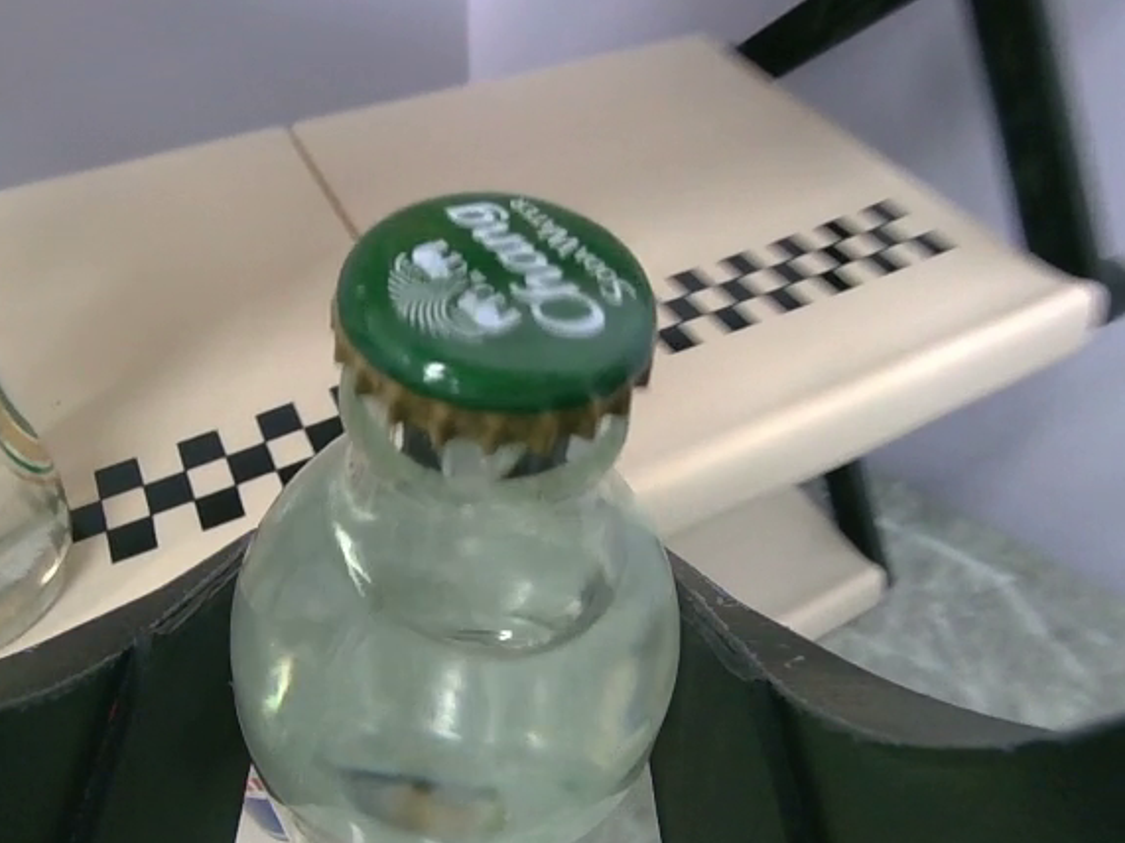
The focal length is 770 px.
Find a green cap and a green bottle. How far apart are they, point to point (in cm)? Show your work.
Green cap: at (483, 304), depth: about 7.6 cm
Green bottle: at (458, 613), depth: about 9.2 cm
Offset across the image: about 3.4 cm
Depth offset = 9.2 - 7.6 = 1.6 cm
Total distance = sqrt(offset across the image^2 + depth offset^2) = sqrt(3.4^2 + 1.6^2) = 3.8 cm
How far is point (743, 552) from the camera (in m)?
0.447
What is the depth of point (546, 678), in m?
0.095
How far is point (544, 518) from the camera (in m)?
0.092
